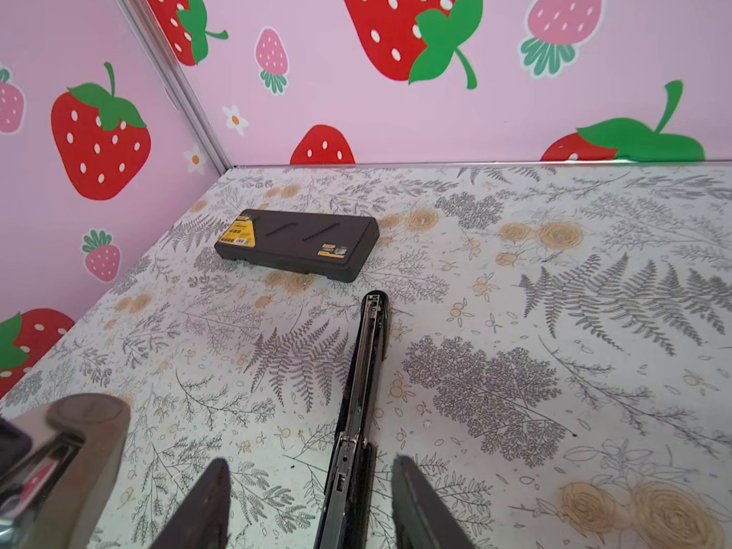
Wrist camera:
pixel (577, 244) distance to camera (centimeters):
39.2
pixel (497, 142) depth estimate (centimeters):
52.7
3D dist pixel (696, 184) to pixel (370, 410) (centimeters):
38.1
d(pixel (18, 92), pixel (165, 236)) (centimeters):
29.6
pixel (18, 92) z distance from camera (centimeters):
47.2
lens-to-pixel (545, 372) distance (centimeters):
31.2
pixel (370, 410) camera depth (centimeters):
30.2
